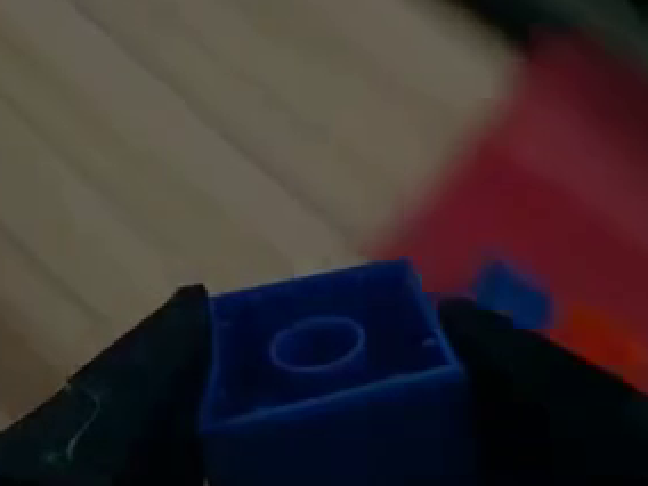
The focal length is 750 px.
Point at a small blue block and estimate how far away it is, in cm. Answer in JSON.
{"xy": [336, 418], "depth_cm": 8.4}
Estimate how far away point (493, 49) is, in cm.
35.9
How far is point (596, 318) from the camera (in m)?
0.279
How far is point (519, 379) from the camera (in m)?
0.080
